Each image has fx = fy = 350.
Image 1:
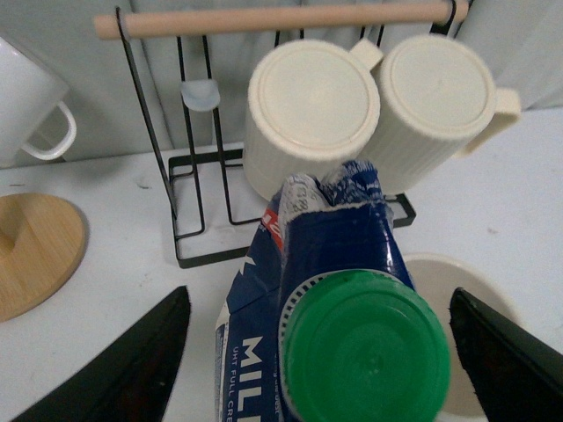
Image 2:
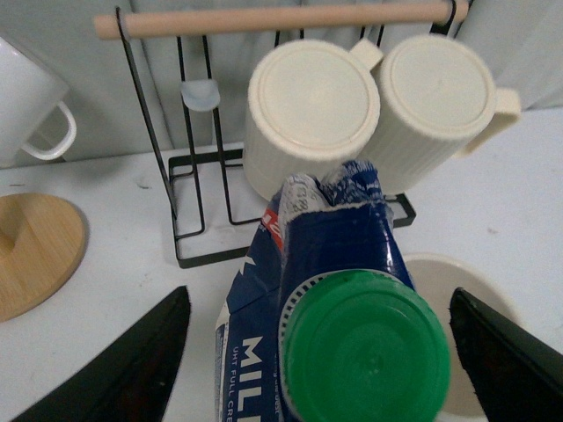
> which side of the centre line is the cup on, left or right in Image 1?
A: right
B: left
A: right
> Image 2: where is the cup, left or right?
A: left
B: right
B: right
